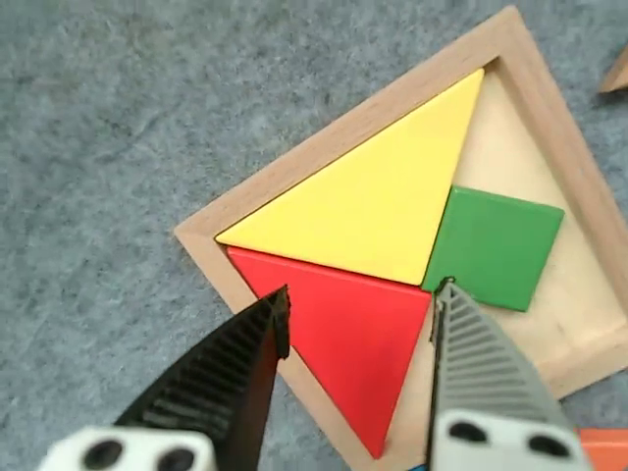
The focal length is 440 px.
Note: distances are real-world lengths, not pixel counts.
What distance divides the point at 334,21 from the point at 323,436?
0.480ft

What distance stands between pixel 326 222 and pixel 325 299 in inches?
1.04

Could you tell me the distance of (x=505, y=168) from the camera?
0.139m

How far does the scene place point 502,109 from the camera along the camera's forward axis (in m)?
0.134

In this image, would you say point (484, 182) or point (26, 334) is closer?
point (484, 182)

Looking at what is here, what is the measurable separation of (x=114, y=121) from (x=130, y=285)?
0.057 metres

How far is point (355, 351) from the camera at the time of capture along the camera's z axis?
0.495ft

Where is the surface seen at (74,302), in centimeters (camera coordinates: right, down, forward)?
(-8.7, 2.5, 16.3)

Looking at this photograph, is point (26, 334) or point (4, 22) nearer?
point (4, 22)

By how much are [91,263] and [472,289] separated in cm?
13.1

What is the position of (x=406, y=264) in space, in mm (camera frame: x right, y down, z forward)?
(30, 9, 141)

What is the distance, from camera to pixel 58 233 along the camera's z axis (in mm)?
156

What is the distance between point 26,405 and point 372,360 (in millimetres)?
139

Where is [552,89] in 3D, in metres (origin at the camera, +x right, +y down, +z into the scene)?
(0.068, -0.041, 0.126)

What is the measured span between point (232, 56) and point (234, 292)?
0.247 ft

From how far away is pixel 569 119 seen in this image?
128 millimetres

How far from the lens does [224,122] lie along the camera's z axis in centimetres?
14.3

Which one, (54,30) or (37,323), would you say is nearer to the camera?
(54,30)

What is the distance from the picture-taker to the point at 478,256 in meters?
0.139

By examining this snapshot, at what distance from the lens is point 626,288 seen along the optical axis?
14.4cm

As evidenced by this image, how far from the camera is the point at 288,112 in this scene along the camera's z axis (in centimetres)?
14.1
